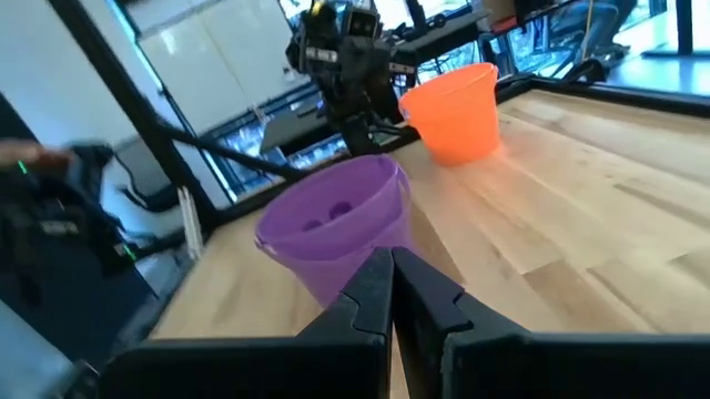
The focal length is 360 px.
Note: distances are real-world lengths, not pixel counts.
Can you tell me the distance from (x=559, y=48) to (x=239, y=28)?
2675mm

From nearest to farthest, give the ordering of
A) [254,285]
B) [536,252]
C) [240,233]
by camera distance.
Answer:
[536,252]
[254,285]
[240,233]

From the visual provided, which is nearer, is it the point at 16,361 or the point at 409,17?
the point at 409,17

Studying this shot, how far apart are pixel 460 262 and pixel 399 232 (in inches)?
3.63

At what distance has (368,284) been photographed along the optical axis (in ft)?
0.26

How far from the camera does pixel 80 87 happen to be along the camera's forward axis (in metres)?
2.65

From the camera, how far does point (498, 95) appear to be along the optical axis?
2.389 feet

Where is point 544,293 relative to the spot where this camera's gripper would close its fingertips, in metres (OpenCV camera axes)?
(0.133, 0.054, 0.176)

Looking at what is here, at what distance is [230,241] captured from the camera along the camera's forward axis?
0.68m

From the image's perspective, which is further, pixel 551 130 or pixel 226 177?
pixel 226 177

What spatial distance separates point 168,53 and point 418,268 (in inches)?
139.66

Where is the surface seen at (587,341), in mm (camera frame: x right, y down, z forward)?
(22, 14, 36)

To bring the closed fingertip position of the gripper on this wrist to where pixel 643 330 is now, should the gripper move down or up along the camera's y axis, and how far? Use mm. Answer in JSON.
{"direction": "down", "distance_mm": 64}

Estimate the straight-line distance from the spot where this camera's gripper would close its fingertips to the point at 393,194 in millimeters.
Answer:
187

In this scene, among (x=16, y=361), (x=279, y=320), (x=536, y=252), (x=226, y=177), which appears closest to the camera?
(x=536, y=252)

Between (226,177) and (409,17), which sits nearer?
(409,17)

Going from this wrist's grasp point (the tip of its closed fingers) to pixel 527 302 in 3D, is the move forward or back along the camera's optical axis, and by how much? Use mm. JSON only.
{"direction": "forward", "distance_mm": 175}

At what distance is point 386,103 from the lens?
1.07 metres

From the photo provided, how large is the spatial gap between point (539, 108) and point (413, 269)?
635 mm

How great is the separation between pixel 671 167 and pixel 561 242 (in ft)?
0.47

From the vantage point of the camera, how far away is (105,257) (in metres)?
0.77

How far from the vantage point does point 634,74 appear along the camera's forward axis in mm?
2740

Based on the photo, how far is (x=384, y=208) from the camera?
0.935 ft

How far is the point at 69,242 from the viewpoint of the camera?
60.8 centimetres

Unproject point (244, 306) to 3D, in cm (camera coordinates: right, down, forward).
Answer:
(-14.9, 13.2, 45.1)

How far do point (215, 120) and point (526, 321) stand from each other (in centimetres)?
340.6

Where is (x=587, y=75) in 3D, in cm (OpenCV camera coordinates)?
(38.0, -21.3, 60.9)
